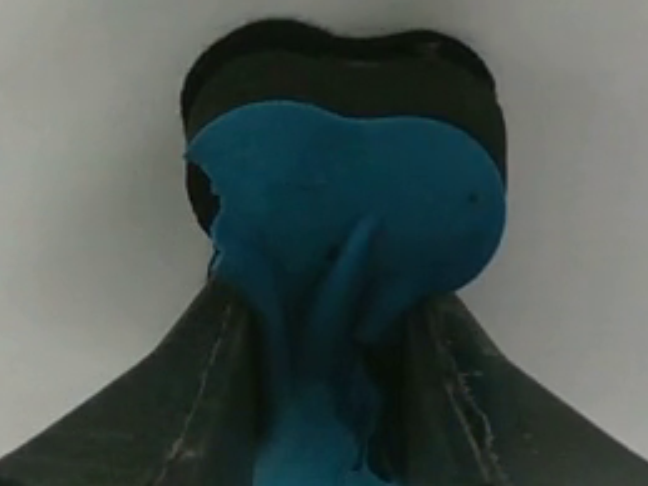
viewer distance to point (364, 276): 4.8 inches
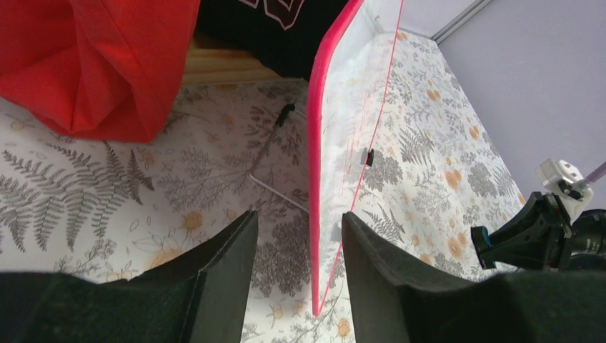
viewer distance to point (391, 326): 2.6 inches
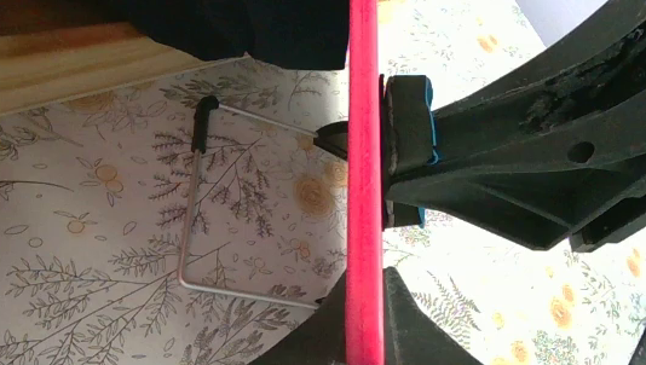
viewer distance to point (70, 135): 13.4 inches
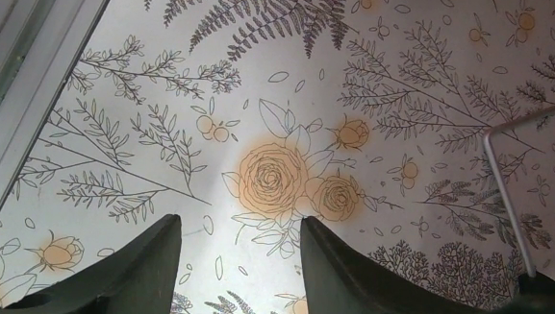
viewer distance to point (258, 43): 9.0 inches
